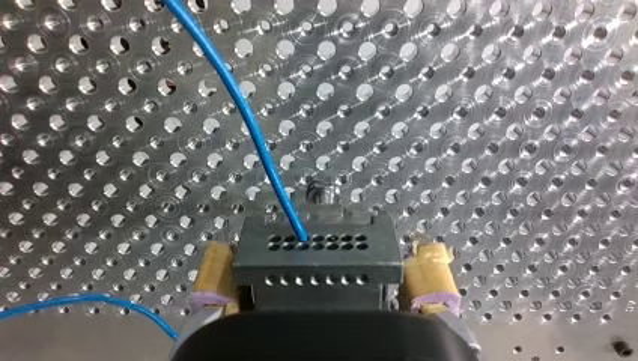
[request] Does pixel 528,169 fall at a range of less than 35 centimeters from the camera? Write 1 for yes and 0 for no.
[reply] 1
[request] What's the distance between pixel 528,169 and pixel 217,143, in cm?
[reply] 17.1 centimeters
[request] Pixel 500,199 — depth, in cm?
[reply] 26.1 centimeters
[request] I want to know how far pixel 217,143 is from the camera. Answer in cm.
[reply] 24.5 centimeters
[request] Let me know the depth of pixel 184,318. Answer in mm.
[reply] 304 millimeters
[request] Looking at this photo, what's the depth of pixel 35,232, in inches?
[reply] 10.8 inches
